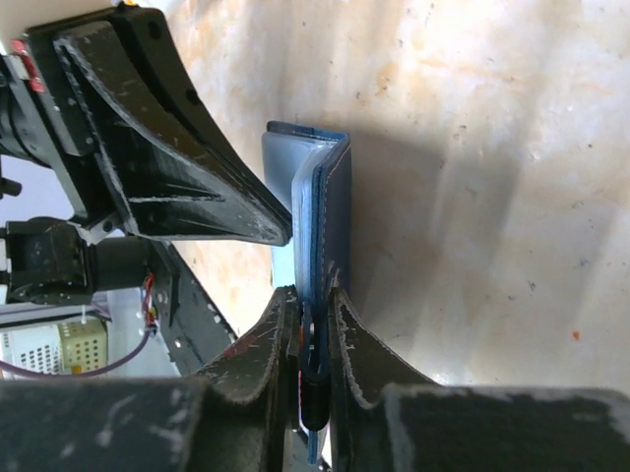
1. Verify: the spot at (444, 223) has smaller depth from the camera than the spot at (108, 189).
Yes
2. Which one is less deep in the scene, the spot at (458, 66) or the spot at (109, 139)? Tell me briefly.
The spot at (458, 66).
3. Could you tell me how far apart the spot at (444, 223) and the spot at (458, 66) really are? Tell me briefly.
Estimated: 5.8cm.
